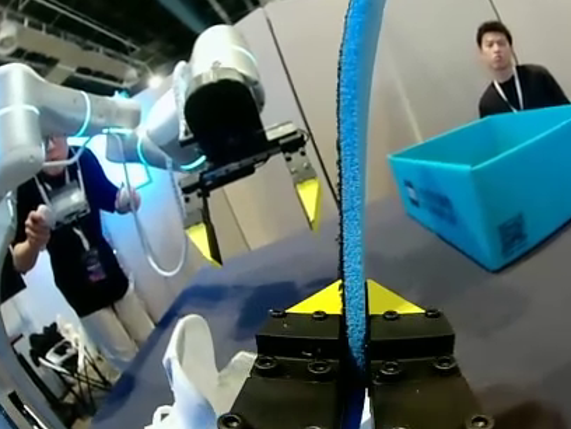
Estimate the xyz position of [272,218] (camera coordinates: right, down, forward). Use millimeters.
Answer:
(-87, 23, 1915)

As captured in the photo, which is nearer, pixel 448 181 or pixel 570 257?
pixel 570 257

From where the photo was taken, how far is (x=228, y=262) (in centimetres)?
91.9

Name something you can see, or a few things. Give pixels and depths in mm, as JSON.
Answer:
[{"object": "blue underside", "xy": [354, 82], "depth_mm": 70}]

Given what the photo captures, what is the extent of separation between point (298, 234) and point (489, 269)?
0.62 m

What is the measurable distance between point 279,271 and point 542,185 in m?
0.55

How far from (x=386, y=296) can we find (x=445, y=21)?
6.389ft

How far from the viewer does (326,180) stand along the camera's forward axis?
164.7cm

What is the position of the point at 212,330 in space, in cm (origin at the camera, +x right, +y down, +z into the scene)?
(-14.5, 21.5, 51.3)

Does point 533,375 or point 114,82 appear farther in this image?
point 114,82

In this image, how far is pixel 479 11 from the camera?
1208mm

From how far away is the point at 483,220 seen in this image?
0.930ft

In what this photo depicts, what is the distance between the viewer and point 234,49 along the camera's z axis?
0.35m

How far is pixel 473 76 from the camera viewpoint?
4.534 ft

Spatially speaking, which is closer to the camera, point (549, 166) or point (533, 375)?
point (533, 375)

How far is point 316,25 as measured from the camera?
1.48 m

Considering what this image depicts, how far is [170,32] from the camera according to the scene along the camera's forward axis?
16.635 ft

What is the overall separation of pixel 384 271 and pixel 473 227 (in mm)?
174
